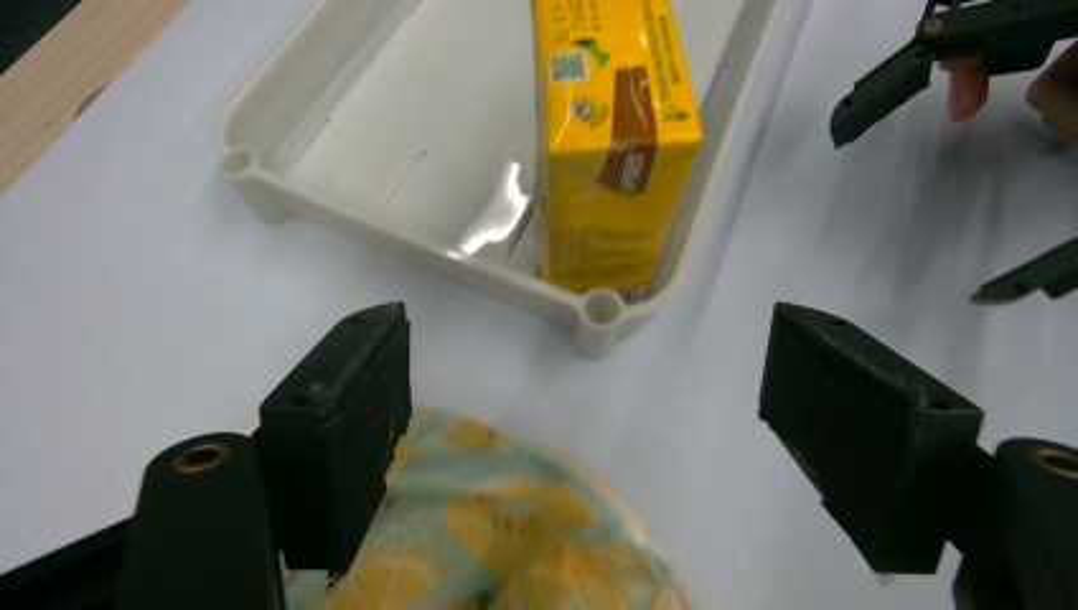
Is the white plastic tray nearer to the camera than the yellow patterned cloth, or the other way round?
The yellow patterned cloth.
